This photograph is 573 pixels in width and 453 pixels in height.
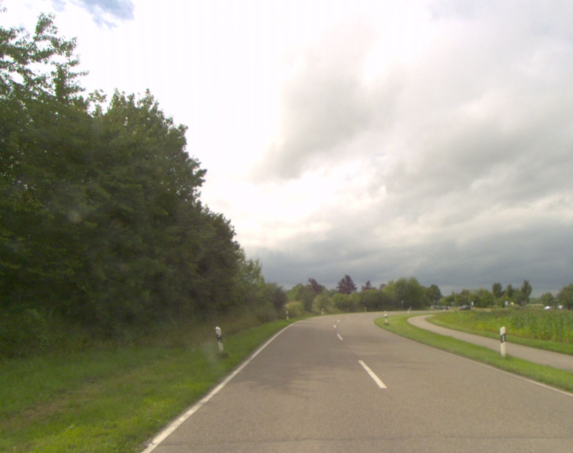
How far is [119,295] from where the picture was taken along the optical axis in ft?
51.0

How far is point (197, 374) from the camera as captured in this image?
987 centimetres

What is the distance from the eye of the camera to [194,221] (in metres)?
21.0

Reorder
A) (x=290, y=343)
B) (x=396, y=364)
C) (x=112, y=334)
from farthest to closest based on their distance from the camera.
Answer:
(x=290, y=343) → (x=112, y=334) → (x=396, y=364)

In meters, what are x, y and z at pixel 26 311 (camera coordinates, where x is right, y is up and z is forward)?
(-8.48, -2.83, 14.04)

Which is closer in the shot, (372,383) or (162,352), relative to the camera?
(372,383)

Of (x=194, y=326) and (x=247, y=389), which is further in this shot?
(x=194, y=326)

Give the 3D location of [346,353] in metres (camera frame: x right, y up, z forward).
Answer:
(2.14, -4.49, 14.24)

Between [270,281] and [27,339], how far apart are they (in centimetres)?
3530

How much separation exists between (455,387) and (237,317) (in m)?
23.9

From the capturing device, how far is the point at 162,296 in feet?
70.9

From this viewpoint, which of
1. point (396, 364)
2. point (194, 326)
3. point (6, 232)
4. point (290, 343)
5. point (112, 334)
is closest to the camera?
point (396, 364)

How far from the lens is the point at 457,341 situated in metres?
21.5

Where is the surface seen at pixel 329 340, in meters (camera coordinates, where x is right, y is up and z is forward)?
(2.10, -5.50, 19.61)

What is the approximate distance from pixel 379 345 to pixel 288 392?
36.6 ft

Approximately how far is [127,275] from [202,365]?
7.21m

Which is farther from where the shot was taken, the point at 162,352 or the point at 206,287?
the point at 206,287

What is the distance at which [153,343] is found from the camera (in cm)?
1636

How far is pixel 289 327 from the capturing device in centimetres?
2897

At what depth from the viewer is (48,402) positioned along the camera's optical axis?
7.13m

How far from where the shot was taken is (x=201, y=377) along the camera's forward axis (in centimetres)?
939

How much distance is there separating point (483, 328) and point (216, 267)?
804 inches

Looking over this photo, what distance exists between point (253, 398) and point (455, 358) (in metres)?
8.61
